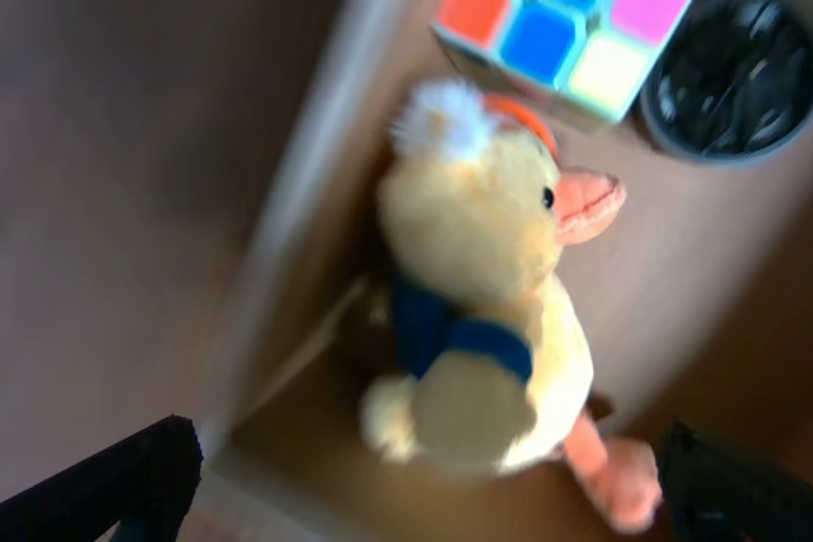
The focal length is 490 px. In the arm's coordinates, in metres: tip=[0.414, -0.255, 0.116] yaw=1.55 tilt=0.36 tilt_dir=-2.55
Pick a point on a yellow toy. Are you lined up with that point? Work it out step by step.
Yellow toy: at (484, 210)
Where the gripper would land: (445, 384)
Error right in the image ≈ 0.008 m
Error up in the image ≈ 0.044 m
Image right, in the arm's axes = (cos(yaw), sin(yaw)) = (cos(1.55), sin(1.55)) = (0.021, 1.000)
Image up, in the arm's axes = (-sin(yaw), cos(yaw)) = (-1.000, 0.021)
Move = error right × image right + error up × image up = 0.008 × (0.021, 1.000) + 0.044 × (-1.000, 0.021) = (-0.044, 0.009) m
Goal = tip + move = (0.414, -0.255) + (-0.044, 0.009) = (0.370, -0.246) m
Length of the move = √((-0.044)² + 0.009²) = 0.045 m
Lined up (within 0.02 m)? 0.045 ≥ 0.02, so no
